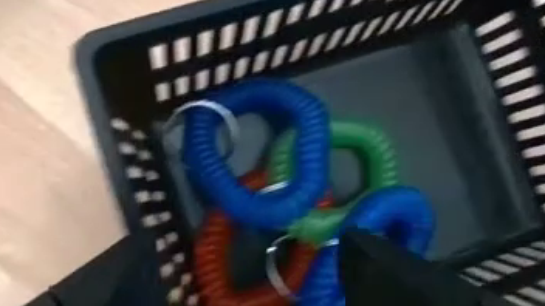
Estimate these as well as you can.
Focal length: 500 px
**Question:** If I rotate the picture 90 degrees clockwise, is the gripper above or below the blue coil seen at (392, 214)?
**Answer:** above

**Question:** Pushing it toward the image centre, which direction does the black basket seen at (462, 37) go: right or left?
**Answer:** left

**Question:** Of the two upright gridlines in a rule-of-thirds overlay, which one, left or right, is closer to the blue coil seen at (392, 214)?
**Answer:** right

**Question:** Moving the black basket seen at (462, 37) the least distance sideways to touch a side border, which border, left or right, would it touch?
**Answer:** right

